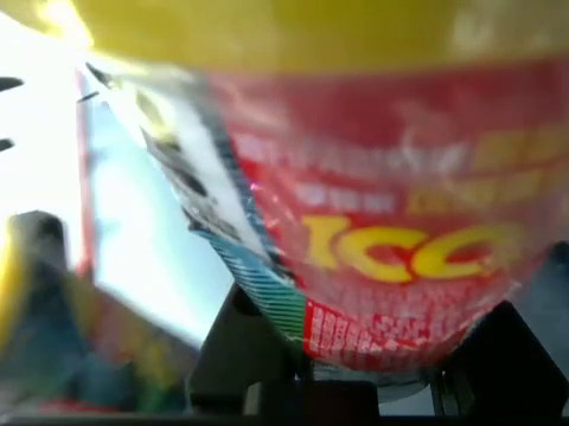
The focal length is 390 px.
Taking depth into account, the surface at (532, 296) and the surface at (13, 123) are 0.588m apart.
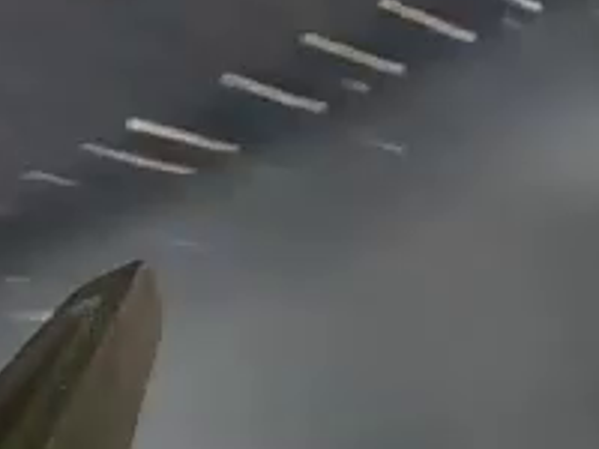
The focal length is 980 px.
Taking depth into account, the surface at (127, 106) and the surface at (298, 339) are 0.097m apart.
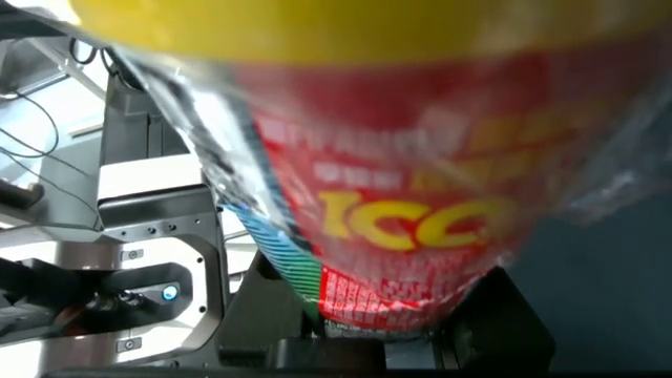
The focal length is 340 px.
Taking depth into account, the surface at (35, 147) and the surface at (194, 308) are 1.601m apart.
